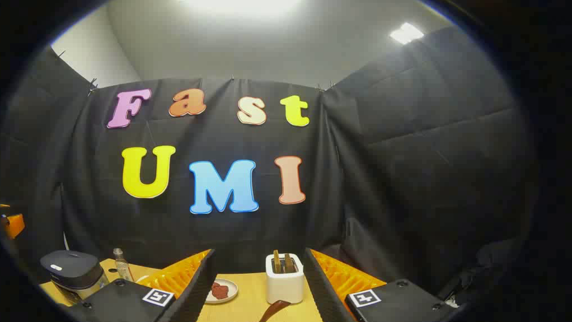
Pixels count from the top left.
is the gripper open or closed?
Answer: open
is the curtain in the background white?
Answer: no, it's black
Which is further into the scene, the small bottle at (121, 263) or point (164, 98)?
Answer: point (164, 98)
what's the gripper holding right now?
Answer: nothing
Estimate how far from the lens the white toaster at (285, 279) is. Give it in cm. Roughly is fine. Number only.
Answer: 44
